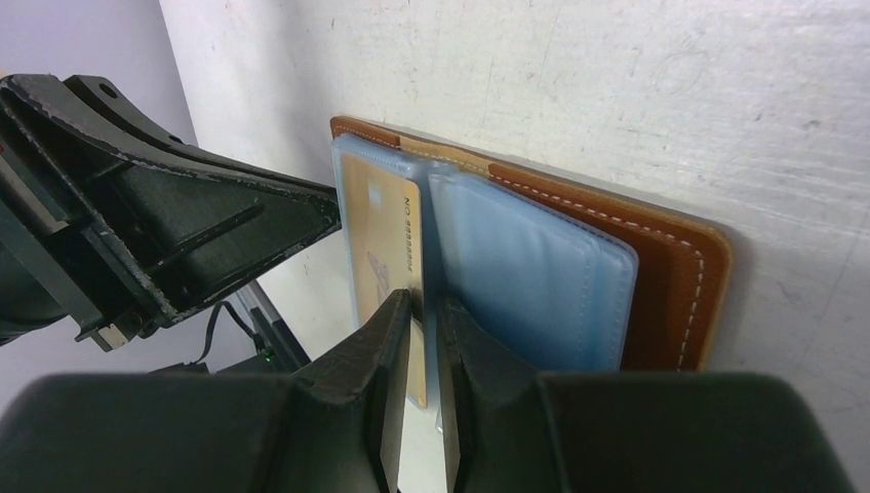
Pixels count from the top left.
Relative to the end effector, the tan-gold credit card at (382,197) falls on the left.
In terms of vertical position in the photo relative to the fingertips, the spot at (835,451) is further down.
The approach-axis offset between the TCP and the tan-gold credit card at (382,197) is 1.1 inches.
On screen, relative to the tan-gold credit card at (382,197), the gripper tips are lower.
